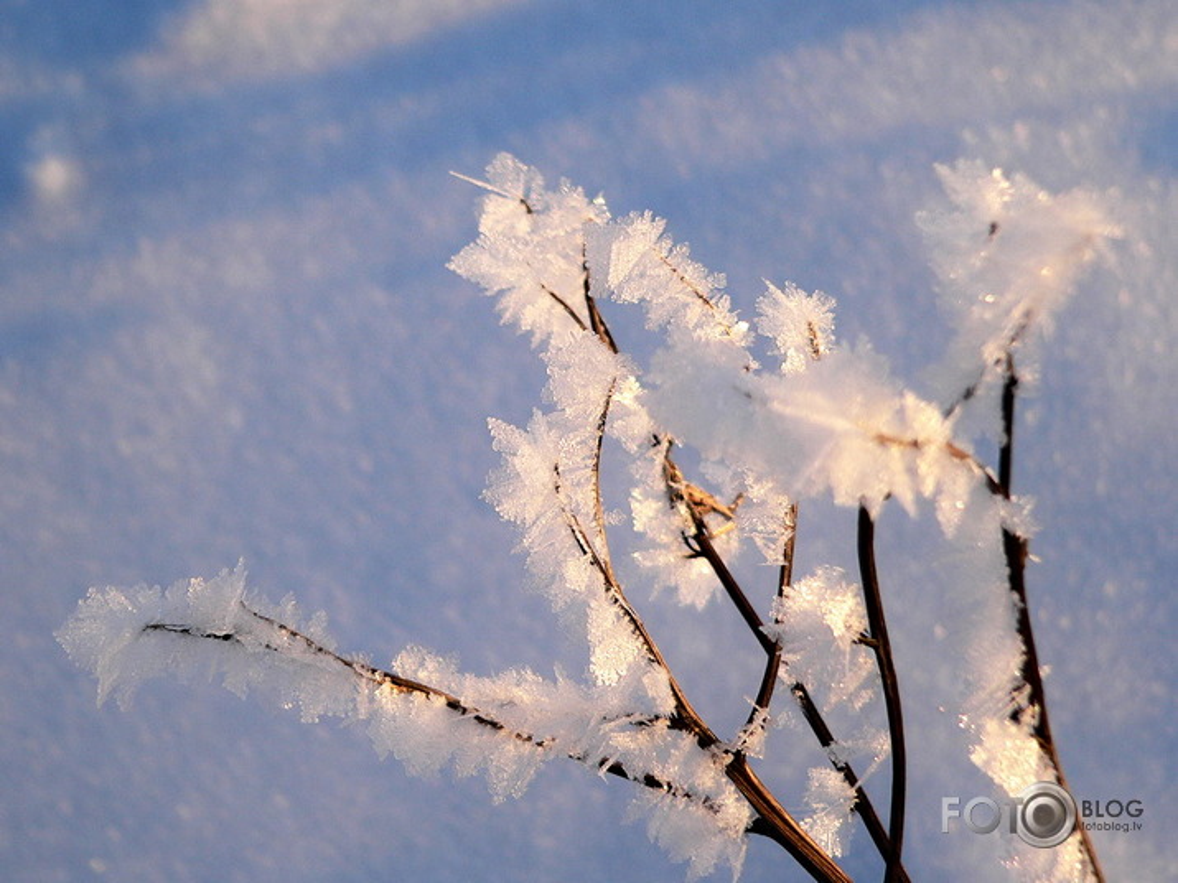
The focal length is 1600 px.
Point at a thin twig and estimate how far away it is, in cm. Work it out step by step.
Position in the image: (440, 696)
Edge pixels: (144, 626), (717, 809)
Size in the image = √((717 − 144)² + (809 − 626)²) = 602 px
Actual size ≈ 7.5 cm
Distance = focal length × actual size / size in the image = 1600 × 7.5 / 602 = 19.9 cm
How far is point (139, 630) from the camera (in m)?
0.195
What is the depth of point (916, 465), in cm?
16.3
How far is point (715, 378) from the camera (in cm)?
16.6
